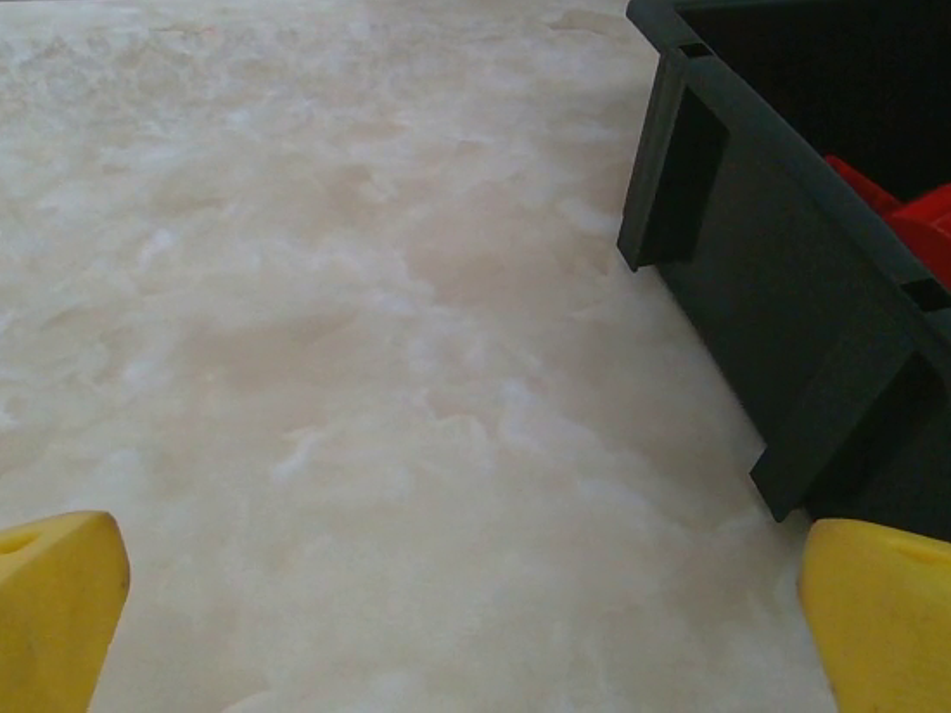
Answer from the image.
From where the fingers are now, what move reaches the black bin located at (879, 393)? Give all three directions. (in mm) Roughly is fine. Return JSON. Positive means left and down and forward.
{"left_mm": -78, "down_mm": -2, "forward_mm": 37}

